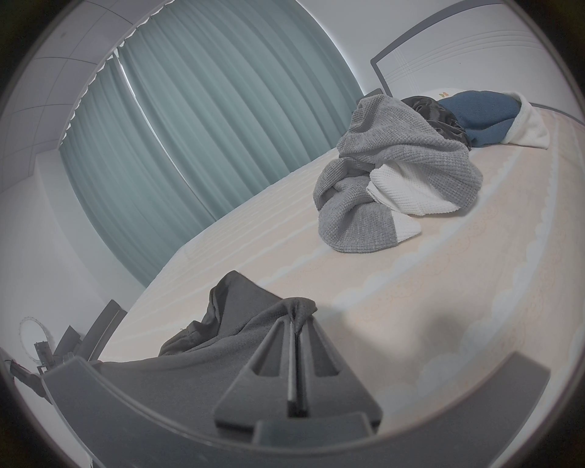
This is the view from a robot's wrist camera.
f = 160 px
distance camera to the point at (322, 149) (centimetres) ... 124.1
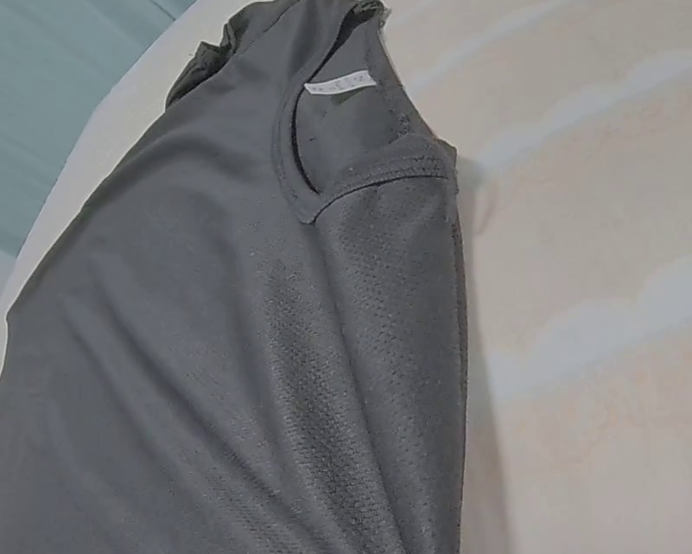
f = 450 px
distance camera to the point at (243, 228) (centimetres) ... 20.5
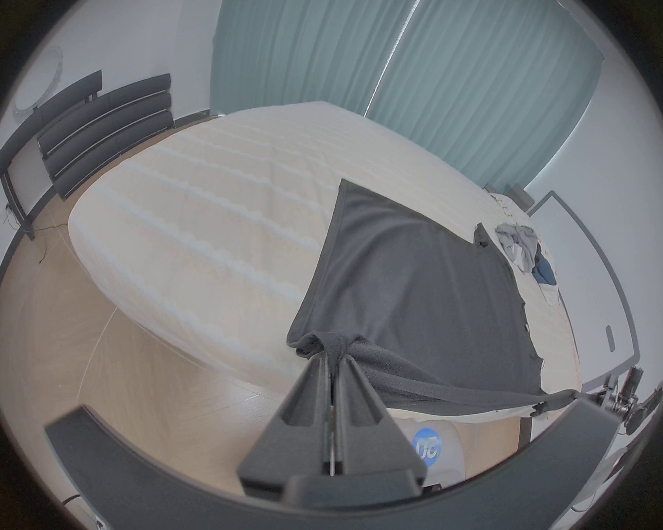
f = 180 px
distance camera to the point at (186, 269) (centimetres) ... 16.7
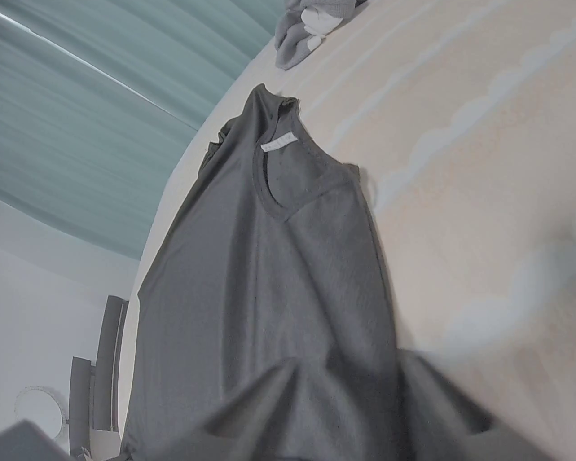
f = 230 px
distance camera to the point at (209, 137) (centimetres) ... 71.0
